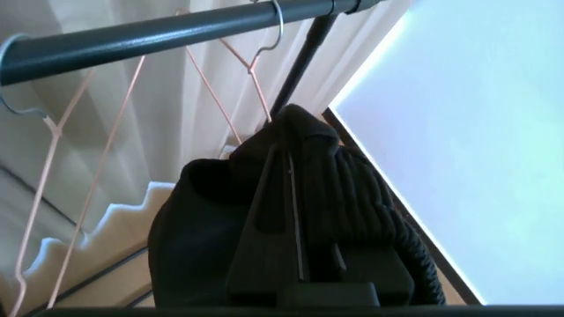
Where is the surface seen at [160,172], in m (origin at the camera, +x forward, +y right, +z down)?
(1.244, -0.510, 0.060)

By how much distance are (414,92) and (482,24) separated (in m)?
0.376

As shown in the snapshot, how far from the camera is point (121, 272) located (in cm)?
115.8

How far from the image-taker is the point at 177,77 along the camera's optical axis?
2.430ft

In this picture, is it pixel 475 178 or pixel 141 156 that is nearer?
pixel 141 156

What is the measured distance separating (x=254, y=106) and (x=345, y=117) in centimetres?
74.0

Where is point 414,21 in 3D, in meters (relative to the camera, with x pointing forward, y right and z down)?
(1.233, 0.581, -0.588)

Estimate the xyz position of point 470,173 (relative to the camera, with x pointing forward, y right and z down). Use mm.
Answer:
(1299, 864, 67)

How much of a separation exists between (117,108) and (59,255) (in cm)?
77.7

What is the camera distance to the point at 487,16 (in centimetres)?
103.1

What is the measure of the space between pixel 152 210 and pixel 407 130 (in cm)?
129.9

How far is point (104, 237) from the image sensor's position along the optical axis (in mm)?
1199

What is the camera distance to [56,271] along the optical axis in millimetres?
1089

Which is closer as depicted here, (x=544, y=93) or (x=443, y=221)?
(x=544, y=93)

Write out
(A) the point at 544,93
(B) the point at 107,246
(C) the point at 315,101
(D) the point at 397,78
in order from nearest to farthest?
(A) the point at 544,93 → (B) the point at 107,246 → (D) the point at 397,78 → (C) the point at 315,101

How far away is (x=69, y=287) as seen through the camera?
3.565 ft

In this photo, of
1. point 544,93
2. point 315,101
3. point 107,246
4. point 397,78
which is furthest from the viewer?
point 315,101

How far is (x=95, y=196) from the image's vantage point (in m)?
1.056

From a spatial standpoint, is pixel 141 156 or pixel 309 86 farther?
pixel 309 86

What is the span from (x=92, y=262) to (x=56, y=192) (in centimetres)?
48.9

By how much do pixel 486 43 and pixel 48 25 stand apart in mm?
1310

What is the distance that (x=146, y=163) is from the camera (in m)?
1.143

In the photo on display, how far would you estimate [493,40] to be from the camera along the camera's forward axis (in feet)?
3.424
